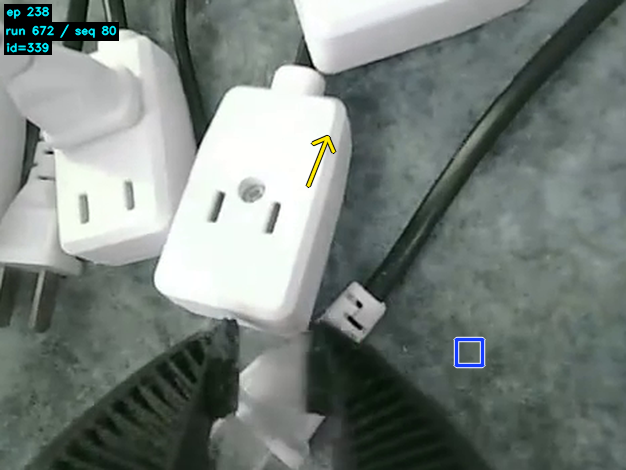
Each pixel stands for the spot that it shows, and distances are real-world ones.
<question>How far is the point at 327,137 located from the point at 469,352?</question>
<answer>I get 2.1 in.</answer>
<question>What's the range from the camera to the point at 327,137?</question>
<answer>Estimated at 4.8 in.</answer>
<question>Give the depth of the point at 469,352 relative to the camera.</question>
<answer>Maybe 5.1 in.</answer>
